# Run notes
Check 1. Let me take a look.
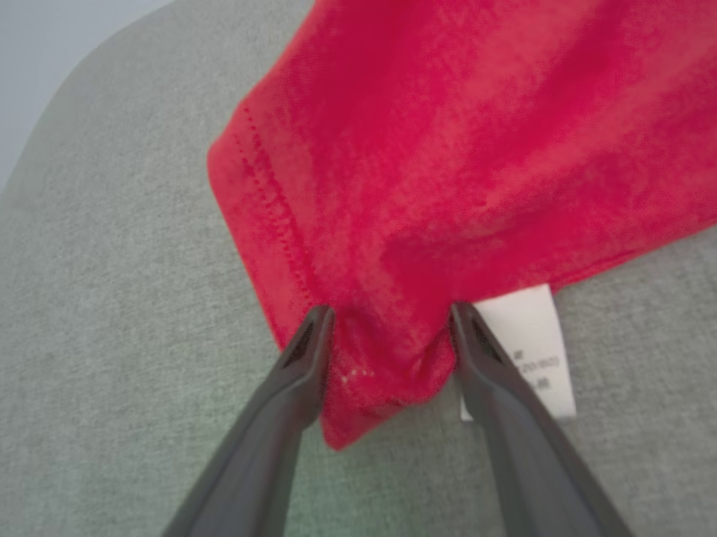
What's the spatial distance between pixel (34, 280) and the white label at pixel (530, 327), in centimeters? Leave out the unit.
20.1
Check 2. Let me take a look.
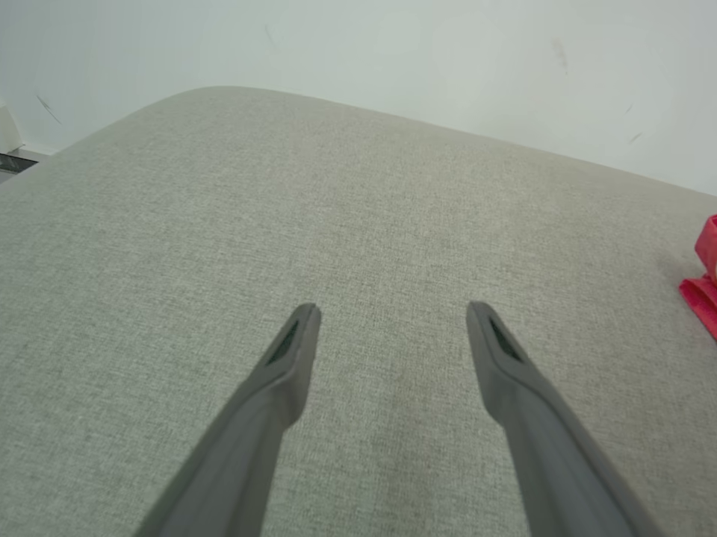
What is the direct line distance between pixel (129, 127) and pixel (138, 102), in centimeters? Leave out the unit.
45.2
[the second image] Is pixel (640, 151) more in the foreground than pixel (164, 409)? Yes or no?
no
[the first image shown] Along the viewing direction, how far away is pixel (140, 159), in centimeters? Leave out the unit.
17.4
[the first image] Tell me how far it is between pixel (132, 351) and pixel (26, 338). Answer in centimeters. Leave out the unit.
6.3
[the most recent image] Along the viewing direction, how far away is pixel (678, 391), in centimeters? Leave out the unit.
16.5
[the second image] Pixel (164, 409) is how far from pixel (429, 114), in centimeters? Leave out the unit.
57.9
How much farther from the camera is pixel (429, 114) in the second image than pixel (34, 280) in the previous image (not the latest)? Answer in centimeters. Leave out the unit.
43.2
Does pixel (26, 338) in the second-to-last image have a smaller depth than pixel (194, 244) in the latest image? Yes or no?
yes
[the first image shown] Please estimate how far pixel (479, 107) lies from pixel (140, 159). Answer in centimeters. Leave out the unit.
15.3
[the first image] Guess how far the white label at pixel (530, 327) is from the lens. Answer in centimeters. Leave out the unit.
8.8
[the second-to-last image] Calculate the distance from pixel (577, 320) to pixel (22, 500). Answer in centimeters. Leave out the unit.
18.0
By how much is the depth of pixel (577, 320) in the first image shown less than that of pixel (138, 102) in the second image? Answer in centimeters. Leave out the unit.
61.6
